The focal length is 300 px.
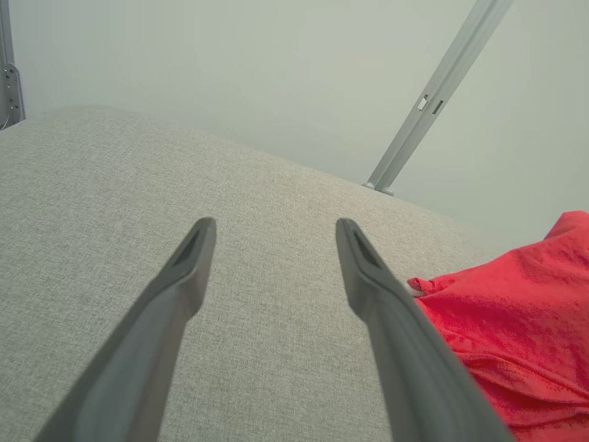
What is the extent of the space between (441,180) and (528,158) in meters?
0.219

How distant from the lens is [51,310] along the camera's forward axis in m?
0.187

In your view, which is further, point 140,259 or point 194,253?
point 140,259

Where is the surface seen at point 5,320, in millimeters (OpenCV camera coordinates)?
(-187, 65, 172)

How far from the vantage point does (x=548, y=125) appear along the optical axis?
0.768 m

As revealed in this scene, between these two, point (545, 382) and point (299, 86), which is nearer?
point (545, 382)

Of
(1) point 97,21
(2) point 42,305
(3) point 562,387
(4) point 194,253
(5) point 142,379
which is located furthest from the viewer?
(1) point 97,21

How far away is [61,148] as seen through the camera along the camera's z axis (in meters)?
0.313

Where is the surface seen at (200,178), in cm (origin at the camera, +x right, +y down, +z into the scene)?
(-11.3, -5.1, 35.1)

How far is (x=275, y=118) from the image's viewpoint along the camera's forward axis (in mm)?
750

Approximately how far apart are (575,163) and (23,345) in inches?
45.65

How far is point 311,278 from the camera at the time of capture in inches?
11.54

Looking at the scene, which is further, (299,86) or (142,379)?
(299,86)

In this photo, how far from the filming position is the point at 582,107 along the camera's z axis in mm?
740

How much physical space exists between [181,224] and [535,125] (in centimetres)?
89.6

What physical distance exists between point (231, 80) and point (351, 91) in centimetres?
28.9

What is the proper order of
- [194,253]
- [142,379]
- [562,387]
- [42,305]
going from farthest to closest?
1. [562,387]
2. [42,305]
3. [194,253]
4. [142,379]

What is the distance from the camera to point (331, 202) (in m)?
0.419

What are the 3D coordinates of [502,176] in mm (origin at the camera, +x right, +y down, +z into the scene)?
(574, -124, 855)

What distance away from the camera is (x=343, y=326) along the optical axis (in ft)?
0.874

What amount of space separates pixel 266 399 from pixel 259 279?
9.6 cm

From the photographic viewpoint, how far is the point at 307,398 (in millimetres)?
214

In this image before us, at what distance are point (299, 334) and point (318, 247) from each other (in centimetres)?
10.9
